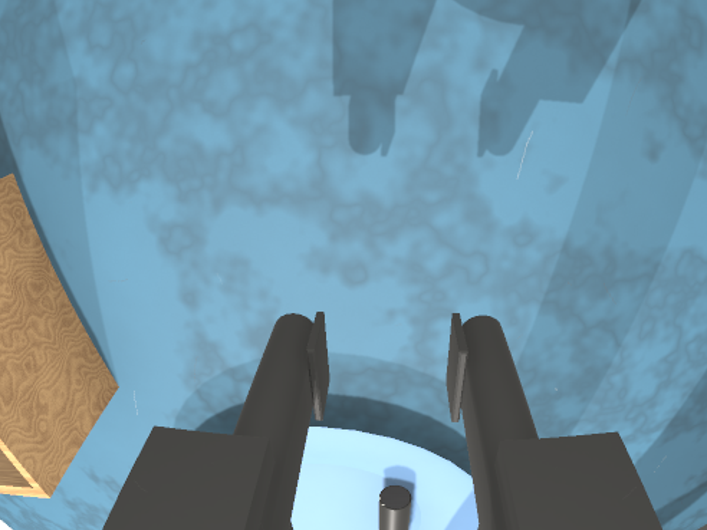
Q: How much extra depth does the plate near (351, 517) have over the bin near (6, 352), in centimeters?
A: 10.3 cm.
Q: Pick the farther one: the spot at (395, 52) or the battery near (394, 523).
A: The battery near (394, 523).
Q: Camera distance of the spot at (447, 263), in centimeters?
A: 19.0 cm.
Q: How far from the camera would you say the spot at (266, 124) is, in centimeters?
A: 17.0 cm.
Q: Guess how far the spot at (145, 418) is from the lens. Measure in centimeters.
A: 24.3 cm.
